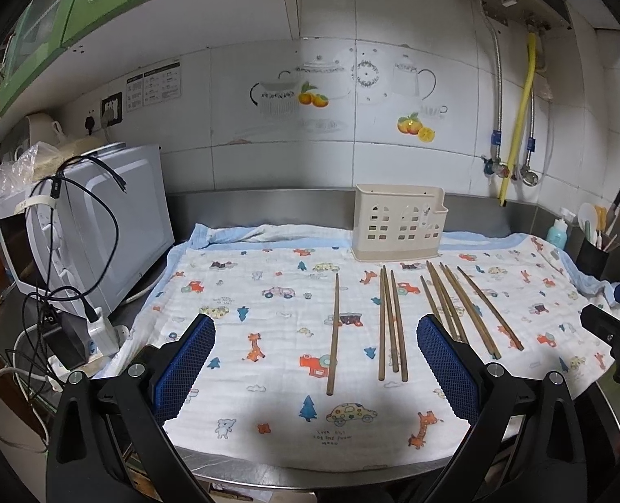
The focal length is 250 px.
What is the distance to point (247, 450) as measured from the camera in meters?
0.178

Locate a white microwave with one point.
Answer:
(93,234)

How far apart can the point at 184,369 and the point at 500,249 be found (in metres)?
0.709

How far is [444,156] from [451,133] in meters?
0.064

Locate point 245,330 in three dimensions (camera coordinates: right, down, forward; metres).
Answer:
(-0.089, 0.109, 0.327)

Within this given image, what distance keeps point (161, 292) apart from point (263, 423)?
0.941 ft

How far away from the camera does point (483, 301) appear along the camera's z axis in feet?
1.181

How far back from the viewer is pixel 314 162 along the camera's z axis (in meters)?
0.543

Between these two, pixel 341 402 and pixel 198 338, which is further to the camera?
pixel 341 402

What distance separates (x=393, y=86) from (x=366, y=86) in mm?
63

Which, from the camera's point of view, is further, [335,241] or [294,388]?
[335,241]

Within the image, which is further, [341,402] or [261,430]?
[341,402]

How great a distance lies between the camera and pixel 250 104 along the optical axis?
47.4 centimetres

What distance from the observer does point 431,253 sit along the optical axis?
1.633 feet

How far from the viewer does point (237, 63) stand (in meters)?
0.424

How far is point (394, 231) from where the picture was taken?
1.509 ft

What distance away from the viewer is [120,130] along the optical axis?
46.9cm

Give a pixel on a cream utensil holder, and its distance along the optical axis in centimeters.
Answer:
(399,222), 45.0 centimeters

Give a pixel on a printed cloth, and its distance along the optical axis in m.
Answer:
[272,307], 0.369 m

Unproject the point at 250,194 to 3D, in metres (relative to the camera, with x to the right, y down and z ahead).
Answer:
(-0.136, -0.128, 0.547)
